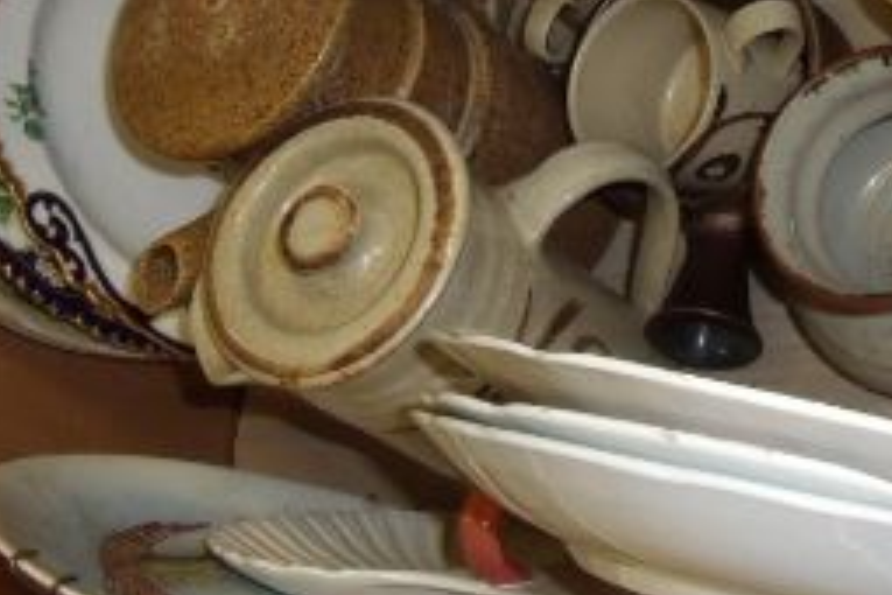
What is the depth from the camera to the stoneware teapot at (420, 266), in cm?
75.4
